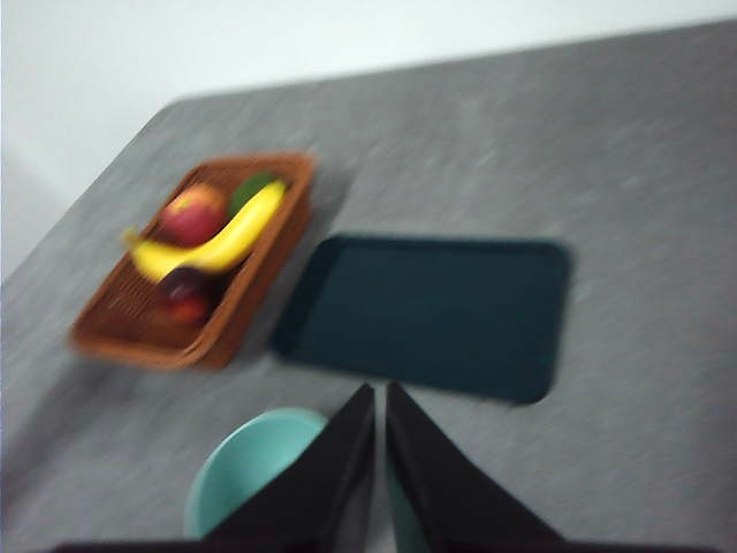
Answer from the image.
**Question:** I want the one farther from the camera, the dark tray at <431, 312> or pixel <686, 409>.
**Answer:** The dark tray at <431, 312>

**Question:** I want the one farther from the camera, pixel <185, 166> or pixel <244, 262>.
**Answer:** Pixel <185, 166>

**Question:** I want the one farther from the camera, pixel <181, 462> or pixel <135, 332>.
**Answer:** Pixel <135, 332>

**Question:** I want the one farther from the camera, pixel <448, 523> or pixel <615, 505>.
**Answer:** Pixel <615, 505>

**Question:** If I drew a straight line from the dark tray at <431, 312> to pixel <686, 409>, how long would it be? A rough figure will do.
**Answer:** About 0.21 m

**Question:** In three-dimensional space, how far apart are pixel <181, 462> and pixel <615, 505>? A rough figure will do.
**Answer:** About 0.35 m

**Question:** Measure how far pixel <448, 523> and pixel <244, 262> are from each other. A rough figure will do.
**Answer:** About 0.54 m

